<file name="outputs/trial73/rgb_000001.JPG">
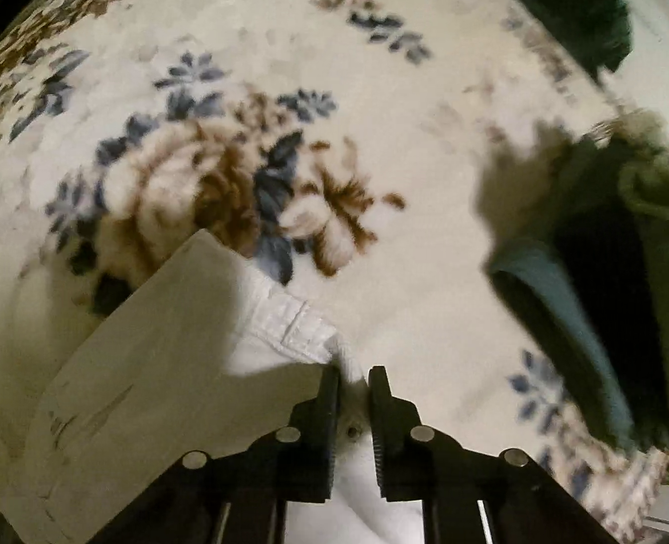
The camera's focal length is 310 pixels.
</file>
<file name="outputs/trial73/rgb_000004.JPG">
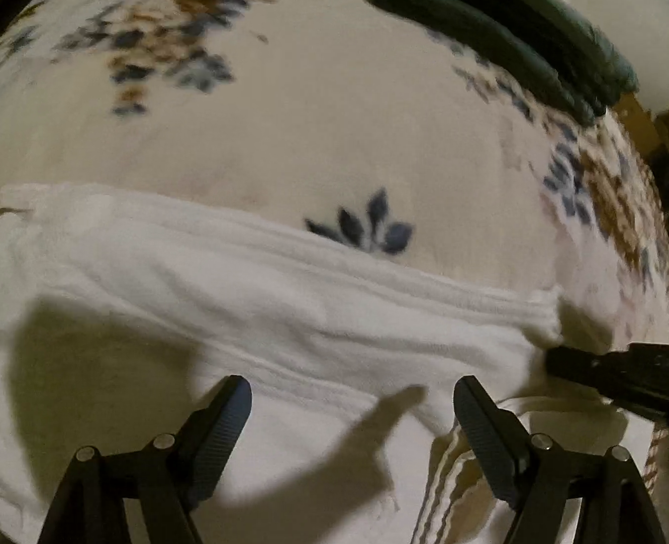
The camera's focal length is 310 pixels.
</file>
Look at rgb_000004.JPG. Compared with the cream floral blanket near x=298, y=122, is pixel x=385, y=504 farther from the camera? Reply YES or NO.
NO
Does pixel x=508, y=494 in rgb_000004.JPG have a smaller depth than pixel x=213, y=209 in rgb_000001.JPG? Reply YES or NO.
YES
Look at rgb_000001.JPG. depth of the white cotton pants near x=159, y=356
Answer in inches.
5.0in
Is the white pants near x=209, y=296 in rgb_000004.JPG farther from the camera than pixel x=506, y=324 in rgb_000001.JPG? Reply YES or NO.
NO
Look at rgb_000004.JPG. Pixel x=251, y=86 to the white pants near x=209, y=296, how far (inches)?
4.3in
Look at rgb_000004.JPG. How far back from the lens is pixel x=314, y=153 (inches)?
5.2in
